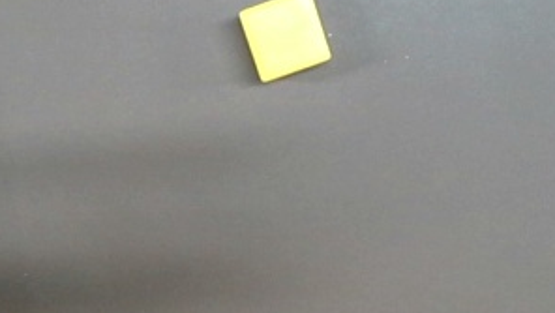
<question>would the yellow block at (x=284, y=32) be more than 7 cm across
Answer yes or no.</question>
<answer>no</answer>
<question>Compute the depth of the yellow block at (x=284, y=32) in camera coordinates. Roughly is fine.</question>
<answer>19 in</answer>
